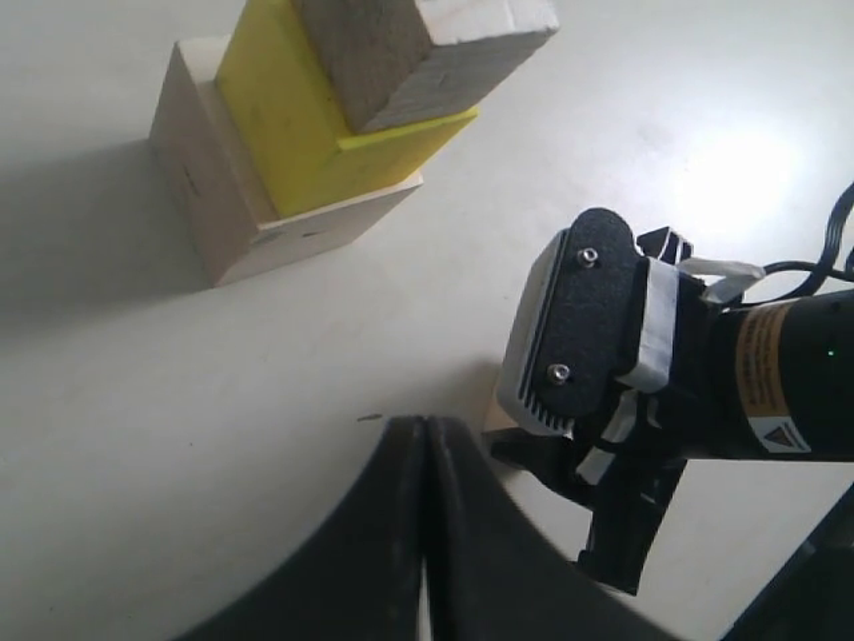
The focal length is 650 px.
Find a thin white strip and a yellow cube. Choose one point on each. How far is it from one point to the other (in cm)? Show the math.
Thin white strip: pixel (650, 374), depth ≈ 23.0 cm
Yellow cube: pixel (310, 159), depth ≈ 21.7 cm
Offset in the image plane ≈ 13.7 cm
Depth offset = 23.0 - 21.7 = 1.3 cm
Total distance = √(offset in the image plane² + depth offset²) = √(13.7² + 1.3²) = 13.8 cm
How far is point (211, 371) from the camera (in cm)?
30.0
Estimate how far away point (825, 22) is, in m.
0.70
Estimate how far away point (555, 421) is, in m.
0.23
